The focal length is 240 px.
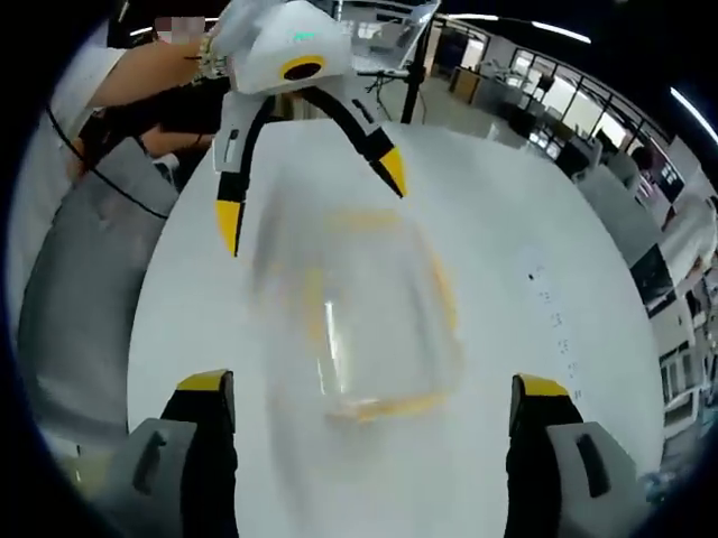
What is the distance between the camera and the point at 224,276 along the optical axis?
9.84 inches

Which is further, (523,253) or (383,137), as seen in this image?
(523,253)

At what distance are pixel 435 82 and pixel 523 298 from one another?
5484 mm

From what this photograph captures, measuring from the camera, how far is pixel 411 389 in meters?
0.213

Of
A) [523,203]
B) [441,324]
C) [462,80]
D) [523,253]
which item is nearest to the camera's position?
[441,324]

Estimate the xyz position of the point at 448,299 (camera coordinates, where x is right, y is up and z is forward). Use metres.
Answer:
(0.096, -0.032, 0.273)

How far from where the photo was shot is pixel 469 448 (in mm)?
180

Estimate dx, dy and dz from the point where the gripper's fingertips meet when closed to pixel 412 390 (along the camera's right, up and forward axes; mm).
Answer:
(32, -61, 85)

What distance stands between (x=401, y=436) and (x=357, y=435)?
0.042 m

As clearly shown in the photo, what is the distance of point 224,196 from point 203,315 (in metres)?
0.149

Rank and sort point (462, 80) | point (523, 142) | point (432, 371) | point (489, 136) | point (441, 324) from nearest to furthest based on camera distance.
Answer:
point (432, 371)
point (441, 324)
point (489, 136)
point (523, 142)
point (462, 80)

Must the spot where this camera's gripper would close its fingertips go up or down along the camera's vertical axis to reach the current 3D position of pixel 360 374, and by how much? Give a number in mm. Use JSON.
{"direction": "down", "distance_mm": 43}

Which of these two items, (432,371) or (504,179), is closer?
(432,371)

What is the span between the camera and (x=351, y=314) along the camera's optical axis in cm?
24.8

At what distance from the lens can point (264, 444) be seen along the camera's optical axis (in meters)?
0.163

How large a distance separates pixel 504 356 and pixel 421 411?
12.4cm

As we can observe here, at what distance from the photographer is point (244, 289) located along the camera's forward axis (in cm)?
24.5

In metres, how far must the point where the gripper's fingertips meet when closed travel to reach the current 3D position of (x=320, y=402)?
0.110

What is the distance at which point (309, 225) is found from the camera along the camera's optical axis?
306 mm

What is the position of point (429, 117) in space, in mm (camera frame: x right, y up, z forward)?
(814, 2092, 2611)

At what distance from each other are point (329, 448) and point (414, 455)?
8.1 cm

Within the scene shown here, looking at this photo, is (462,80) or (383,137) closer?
(383,137)

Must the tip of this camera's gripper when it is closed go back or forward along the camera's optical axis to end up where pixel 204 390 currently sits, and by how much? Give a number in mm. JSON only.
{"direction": "back", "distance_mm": 55}

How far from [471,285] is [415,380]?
5.72 inches

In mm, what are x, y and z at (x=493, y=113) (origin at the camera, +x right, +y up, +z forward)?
(2579, 3302, 3589)

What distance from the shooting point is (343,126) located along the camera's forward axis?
6.84 inches

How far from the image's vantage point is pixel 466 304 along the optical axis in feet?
0.896
